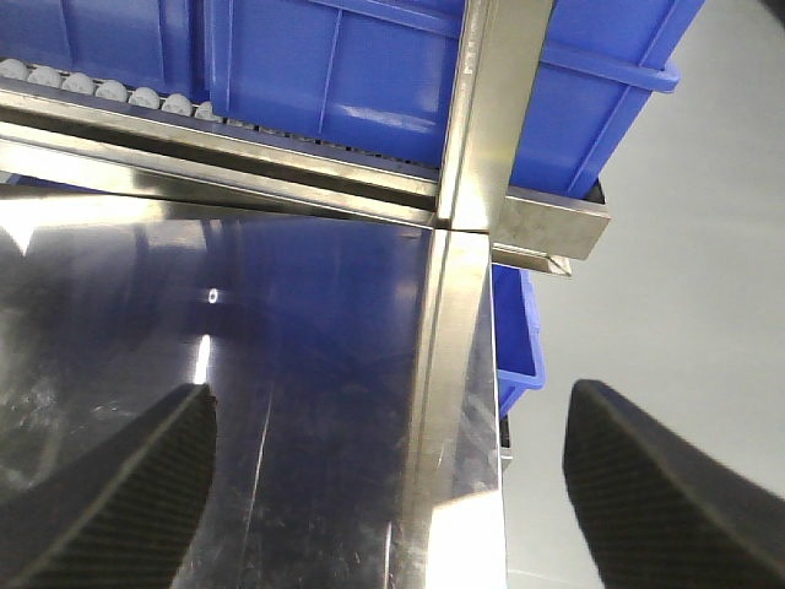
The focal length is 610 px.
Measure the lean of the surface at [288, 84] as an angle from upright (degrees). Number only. 2
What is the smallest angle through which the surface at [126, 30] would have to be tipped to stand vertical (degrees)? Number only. 6
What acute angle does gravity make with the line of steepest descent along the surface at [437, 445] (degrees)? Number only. 88
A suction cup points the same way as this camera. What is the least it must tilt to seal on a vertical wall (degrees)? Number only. 46
